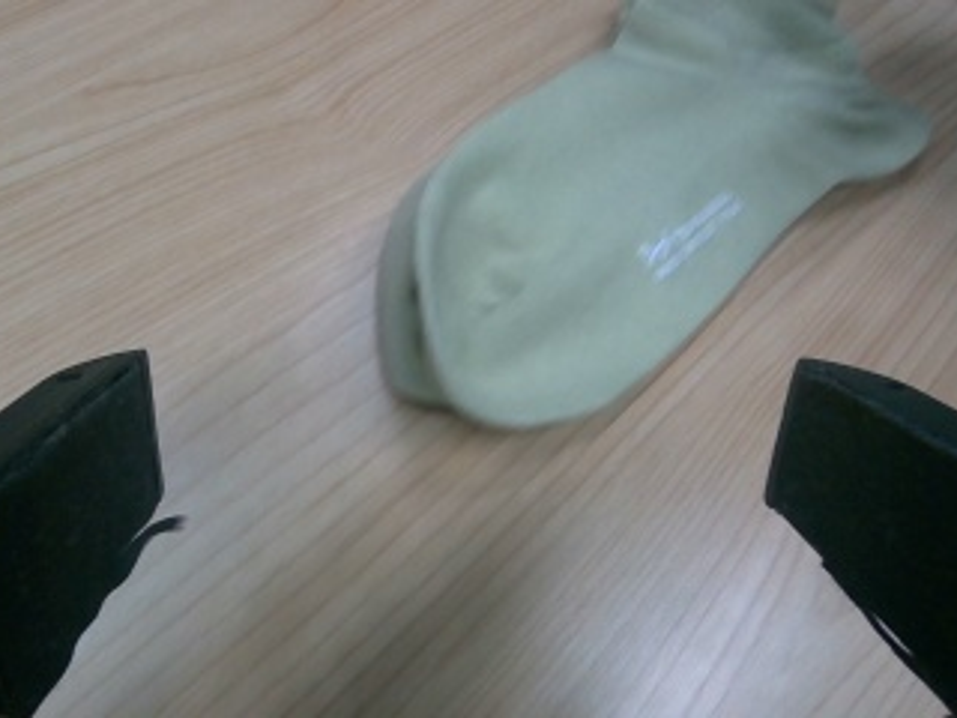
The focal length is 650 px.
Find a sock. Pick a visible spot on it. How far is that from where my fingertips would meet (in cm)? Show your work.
Where the fingertips would meet: pixel (459, 402), depth: about 11.4 cm
Sock: pixel (596, 216), depth: about 17.6 cm
Ahead = object depth - fingertip depth = 17.6 - 11.4 = 6.2 cm
Right of the fingertips: about 4.3 cm
Down from the fingertips: about -4.6 cm
Total distance = sqrt(ahead^2 + right^2 + down^2) = sqrt(6.2^2 + 4.3^2 + (-4.6)^2) = 8.8 cm
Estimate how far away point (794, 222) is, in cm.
19.0
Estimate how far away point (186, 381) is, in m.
0.149
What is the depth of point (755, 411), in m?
0.160
